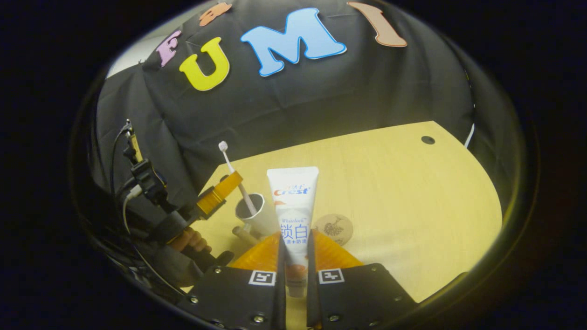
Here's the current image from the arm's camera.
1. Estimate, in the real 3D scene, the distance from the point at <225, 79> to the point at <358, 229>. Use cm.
86.1 cm.
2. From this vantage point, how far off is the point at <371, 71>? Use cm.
38.9 cm.
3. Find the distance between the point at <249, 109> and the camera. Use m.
0.668 m.
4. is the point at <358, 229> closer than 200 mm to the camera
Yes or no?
No.
